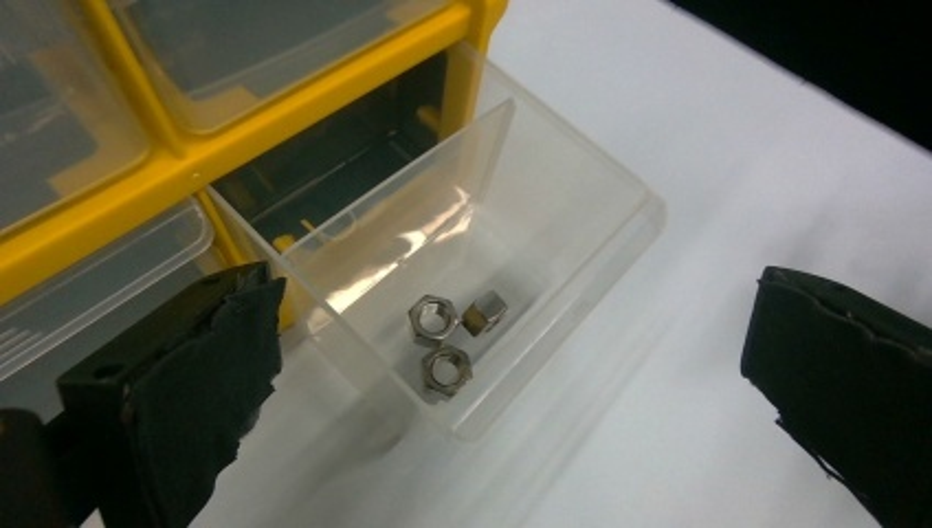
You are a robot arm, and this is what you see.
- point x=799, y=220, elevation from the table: 0 mm
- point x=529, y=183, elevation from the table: 63 mm
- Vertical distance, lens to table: 232 mm
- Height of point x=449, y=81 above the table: 84 mm
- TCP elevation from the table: 132 mm
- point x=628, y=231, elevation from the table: 100 mm
